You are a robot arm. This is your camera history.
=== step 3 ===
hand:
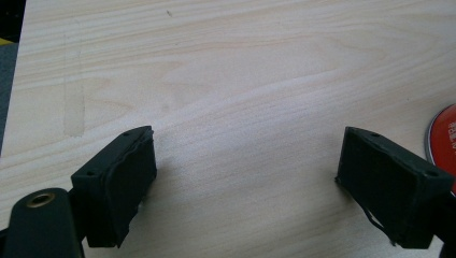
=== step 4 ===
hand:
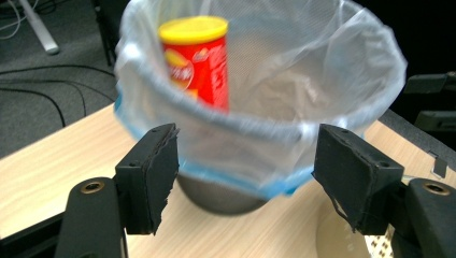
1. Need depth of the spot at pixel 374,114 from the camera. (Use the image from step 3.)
Approx. 14.2 cm
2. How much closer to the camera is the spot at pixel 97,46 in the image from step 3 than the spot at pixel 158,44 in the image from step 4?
7.4 cm
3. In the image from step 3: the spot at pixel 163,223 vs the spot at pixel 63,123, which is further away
The spot at pixel 63,123
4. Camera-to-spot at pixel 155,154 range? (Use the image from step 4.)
Approx. 7.6 cm
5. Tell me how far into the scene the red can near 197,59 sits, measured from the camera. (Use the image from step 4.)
Approx. 24.9 cm
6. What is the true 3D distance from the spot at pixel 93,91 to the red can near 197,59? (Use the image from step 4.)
Approx. 130.9 cm
